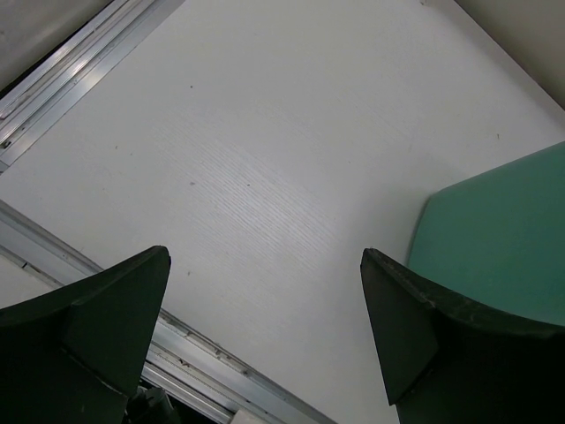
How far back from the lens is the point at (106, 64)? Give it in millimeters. 405 millimeters
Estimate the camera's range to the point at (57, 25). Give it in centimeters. 40.6 centimeters
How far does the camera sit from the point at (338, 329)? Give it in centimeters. 43.6 centimeters
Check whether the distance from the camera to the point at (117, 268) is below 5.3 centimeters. No
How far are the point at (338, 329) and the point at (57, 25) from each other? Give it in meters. 0.501 meters
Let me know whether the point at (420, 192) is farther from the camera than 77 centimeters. No
